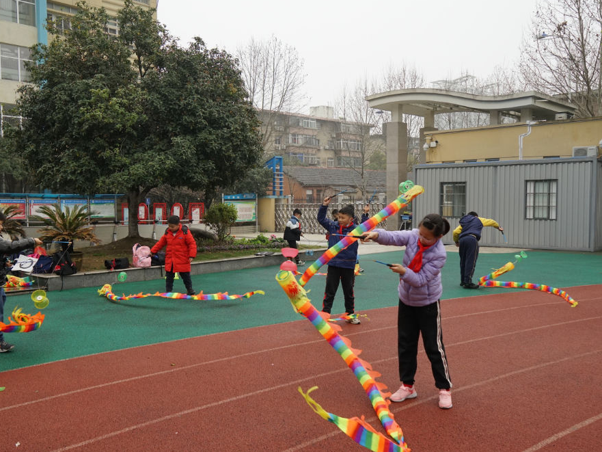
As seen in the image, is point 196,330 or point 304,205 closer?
point 196,330

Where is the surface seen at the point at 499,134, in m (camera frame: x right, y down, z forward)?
(8.70, -4.02, 23.78)

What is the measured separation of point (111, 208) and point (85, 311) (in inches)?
622

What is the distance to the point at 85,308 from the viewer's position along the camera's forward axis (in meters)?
9.67

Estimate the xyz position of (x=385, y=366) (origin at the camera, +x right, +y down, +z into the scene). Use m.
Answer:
(0.99, 1.65, 6.30)

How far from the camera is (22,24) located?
3411 cm

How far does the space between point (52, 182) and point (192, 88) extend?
5.24m

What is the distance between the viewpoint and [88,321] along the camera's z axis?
28.3ft

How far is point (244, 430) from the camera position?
4445mm

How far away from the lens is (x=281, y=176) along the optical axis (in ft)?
106

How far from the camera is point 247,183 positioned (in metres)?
33.4

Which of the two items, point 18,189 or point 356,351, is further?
point 18,189

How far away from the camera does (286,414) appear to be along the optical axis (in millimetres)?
4808

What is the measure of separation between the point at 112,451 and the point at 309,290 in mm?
7891

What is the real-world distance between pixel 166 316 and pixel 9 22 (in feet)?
107

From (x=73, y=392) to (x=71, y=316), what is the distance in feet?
12.9

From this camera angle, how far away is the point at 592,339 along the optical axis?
7.55 m

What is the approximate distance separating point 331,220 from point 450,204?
13.1 meters

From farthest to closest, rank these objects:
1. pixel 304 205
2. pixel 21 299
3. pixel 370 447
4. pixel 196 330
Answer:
1. pixel 304 205
2. pixel 21 299
3. pixel 196 330
4. pixel 370 447

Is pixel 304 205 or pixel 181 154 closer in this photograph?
pixel 181 154

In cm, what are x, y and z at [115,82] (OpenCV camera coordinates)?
(-575, -443, 1650)

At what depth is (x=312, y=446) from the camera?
4171 mm

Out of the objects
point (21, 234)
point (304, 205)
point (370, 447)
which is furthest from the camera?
point (304, 205)
